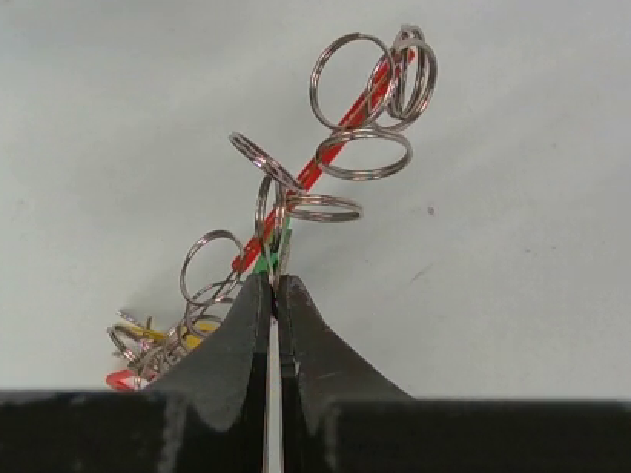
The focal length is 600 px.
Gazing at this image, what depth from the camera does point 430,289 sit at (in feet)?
1.062

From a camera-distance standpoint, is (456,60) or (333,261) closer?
(333,261)

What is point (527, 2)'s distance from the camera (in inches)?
14.79

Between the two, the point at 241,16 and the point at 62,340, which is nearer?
the point at 62,340

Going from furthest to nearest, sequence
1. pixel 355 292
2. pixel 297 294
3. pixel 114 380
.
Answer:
1. pixel 355 292
2. pixel 114 380
3. pixel 297 294

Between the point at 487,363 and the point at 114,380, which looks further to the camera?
the point at 487,363

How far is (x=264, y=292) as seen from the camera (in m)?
0.129

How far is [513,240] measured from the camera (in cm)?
33.8

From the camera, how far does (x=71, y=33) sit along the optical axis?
0.325m

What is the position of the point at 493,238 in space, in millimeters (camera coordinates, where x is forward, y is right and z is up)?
(336, 97, -1)

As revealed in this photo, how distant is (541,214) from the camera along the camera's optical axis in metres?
0.343

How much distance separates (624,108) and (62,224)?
1.084 ft

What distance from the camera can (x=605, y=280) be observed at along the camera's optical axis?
34.0cm

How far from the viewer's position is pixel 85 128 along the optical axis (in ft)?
1.031

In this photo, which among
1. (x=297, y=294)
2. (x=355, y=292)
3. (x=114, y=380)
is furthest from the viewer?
(x=355, y=292)

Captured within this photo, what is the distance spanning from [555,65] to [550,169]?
6.8cm

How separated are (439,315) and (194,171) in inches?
5.94

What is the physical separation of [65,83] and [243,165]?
10.8 cm

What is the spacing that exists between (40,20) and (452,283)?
0.886ft

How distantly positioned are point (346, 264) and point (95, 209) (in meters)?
0.134

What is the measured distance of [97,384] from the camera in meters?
0.287

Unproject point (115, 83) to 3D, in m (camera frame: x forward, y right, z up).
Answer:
(0.323, -0.110, 0.084)

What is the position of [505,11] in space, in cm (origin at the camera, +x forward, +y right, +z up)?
(37.2, 11.7, 13.9)
